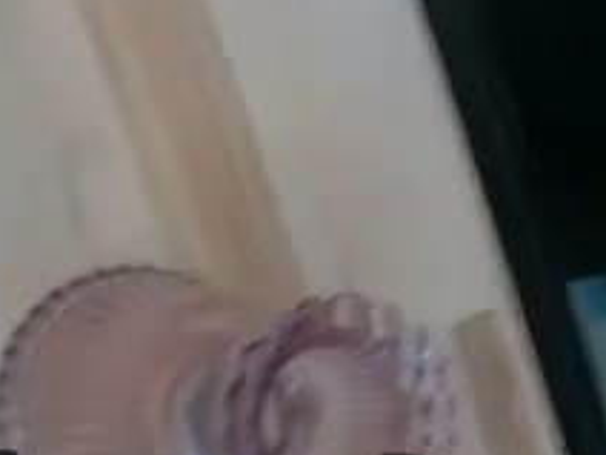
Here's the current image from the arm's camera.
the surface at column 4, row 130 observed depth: 0.21 meters.
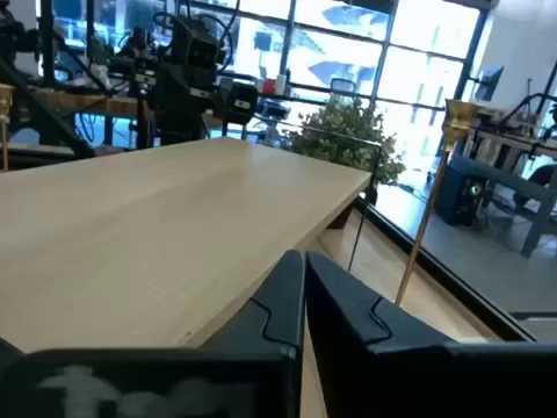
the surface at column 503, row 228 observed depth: 3.34 meters.
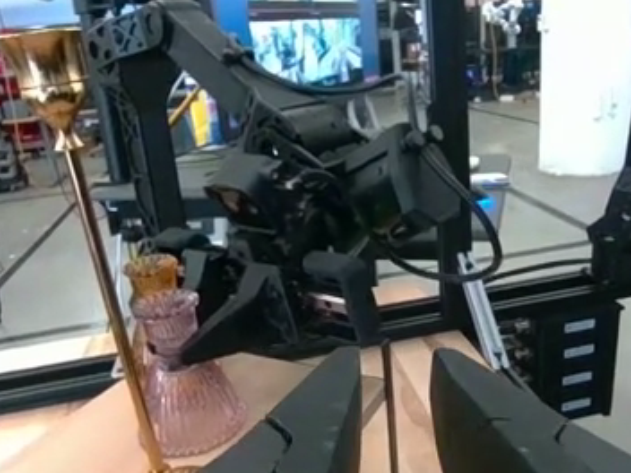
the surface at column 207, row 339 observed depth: 0.36 meters.
